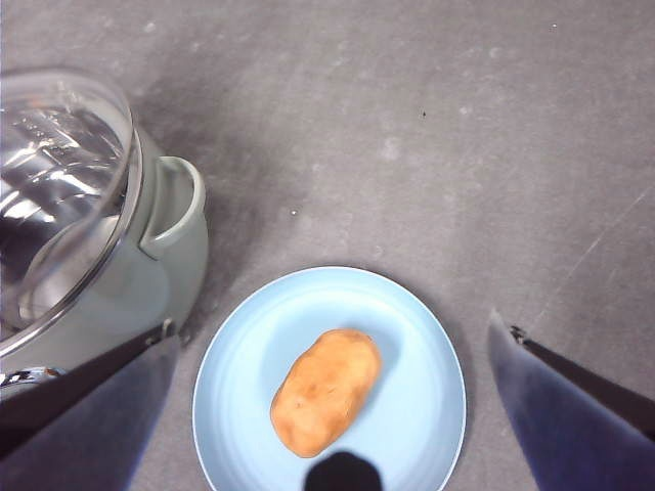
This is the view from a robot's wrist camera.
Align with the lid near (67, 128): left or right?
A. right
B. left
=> B
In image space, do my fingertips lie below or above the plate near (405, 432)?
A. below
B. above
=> B
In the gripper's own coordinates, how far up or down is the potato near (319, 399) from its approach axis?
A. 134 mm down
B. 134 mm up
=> A
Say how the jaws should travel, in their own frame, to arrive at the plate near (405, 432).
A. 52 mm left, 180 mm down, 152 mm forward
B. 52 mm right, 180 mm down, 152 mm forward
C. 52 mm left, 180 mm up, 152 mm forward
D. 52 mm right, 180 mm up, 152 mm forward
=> B
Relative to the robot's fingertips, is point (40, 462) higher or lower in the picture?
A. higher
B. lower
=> B
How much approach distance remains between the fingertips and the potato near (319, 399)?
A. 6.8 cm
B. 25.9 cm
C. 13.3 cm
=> C
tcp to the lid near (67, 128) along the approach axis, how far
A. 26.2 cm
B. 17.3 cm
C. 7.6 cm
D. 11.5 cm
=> A
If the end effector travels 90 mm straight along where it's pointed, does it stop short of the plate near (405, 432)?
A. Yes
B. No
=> A
